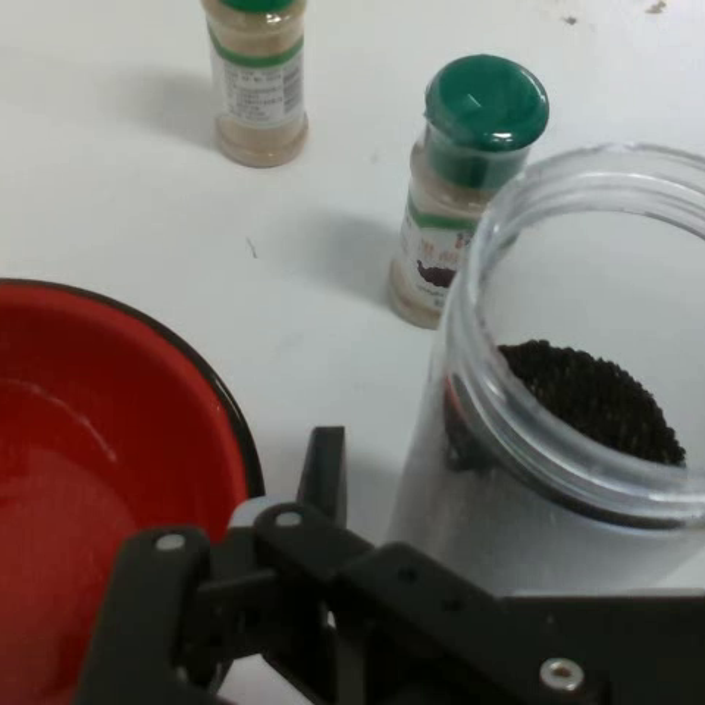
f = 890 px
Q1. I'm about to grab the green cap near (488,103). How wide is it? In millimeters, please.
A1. The green cap near (488,103) has a width of 35 millimeters.

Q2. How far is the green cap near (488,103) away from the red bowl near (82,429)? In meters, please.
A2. The estimated distance from the red bowl near (82,429) to the green cap near (488,103) is 0.16 meters.

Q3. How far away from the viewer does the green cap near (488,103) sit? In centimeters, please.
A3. The green cap near (488,103) has a depth from the camera of 26 centimeters.

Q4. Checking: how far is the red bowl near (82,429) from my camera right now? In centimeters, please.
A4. The estimated depth of the red bowl near (82,429) from the camera is 28 centimeters.

